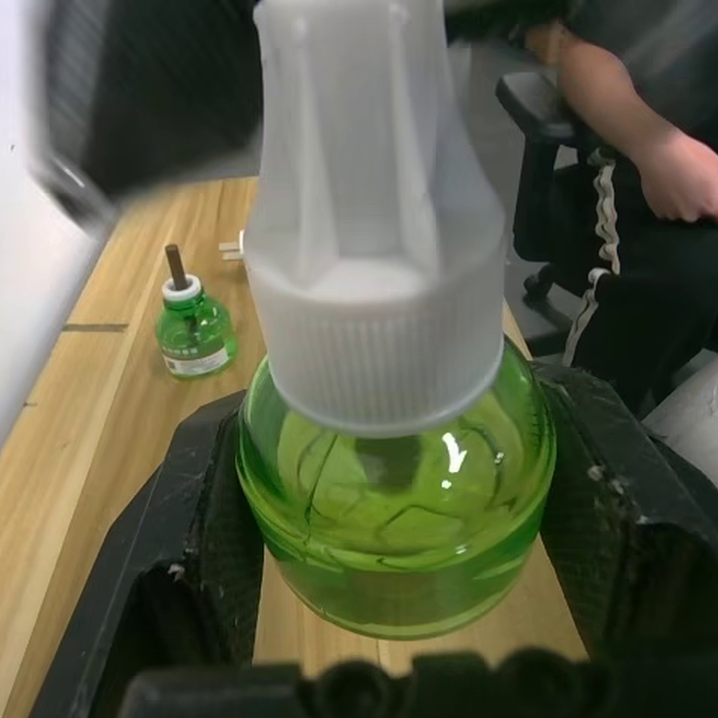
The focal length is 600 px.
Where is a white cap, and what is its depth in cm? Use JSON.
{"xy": [370, 227], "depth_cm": 5.8}
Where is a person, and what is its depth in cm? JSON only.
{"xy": [671, 168], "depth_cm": 74.1}
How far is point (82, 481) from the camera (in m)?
0.285
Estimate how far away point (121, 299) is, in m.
0.388
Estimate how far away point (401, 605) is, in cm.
7.4
